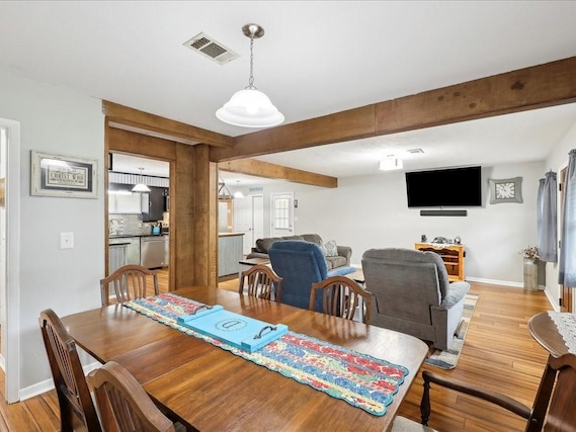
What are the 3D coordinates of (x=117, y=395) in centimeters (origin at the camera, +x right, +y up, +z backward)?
(-44, -46, -76)

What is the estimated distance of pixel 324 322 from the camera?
1713 mm

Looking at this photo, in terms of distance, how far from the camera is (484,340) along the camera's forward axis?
3.22 metres

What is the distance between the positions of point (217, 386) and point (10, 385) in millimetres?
2176

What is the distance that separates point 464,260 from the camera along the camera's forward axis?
627 cm

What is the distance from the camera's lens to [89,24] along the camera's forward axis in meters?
1.59

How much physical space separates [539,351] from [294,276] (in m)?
2.60

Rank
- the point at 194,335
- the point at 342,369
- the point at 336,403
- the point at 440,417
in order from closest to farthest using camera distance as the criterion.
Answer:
the point at 336,403
the point at 342,369
the point at 194,335
the point at 440,417

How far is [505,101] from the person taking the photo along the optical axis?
6.95 feet

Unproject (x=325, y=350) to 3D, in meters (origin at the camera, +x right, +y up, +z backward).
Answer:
(0.17, -0.61, -1.34)

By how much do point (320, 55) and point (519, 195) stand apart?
5.88 m

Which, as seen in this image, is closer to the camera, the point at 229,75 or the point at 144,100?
the point at 229,75

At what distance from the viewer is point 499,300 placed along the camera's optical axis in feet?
15.6

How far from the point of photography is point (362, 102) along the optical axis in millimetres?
2666

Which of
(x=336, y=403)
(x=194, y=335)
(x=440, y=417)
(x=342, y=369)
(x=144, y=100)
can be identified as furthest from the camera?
(x=144, y=100)

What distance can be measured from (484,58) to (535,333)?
1.68 meters

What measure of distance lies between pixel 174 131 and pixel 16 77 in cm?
129

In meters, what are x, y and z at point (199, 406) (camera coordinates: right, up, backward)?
(-0.29, -0.62, -0.96)

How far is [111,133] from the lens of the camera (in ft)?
11.1

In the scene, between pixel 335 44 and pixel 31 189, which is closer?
pixel 335 44

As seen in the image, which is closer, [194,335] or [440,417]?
[194,335]

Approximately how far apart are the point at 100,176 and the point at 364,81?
2.40m

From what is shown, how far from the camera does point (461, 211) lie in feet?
21.0
